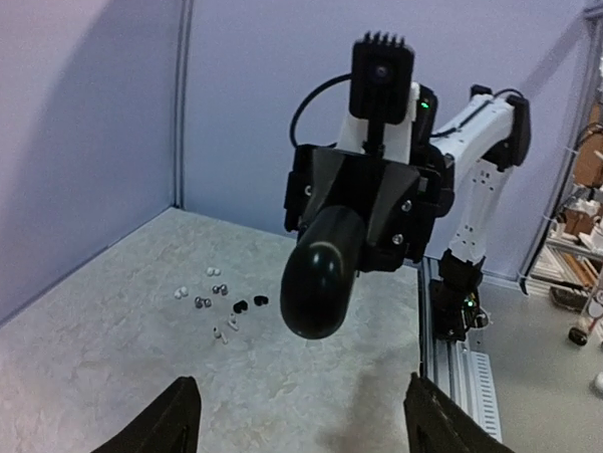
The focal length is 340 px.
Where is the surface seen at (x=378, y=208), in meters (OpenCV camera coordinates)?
(0.038, -0.009, 0.166)

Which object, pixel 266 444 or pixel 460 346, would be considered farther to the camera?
pixel 460 346

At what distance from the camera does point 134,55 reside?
65.5cm

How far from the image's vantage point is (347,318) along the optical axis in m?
0.626

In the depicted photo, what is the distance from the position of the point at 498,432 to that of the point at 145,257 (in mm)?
757

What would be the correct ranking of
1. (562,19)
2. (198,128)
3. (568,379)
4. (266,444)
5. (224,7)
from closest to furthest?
1. (266,444)
2. (568,379)
3. (562,19)
4. (224,7)
5. (198,128)

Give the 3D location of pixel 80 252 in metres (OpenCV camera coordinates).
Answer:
(-0.488, 0.059, 0.647)

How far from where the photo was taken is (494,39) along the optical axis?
0.606 m

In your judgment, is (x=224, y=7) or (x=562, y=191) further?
(x=224, y=7)

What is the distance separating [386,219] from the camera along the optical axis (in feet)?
0.530

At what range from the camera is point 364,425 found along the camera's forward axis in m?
0.417

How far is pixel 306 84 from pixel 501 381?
2.495 ft

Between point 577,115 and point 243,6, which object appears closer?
point 577,115

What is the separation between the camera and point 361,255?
13.9 centimetres

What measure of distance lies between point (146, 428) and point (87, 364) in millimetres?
494

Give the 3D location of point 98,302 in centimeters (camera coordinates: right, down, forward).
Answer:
(-37.7, 14.3, 55.1)

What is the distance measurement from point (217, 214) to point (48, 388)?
70.0 cm

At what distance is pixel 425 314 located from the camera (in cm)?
66.5

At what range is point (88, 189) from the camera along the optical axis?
2.095 ft

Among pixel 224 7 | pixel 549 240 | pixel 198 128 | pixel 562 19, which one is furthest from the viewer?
pixel 549 240

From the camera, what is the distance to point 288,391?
18.18 inches

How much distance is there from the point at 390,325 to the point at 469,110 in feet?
1.343

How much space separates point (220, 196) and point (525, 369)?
88.1 cm
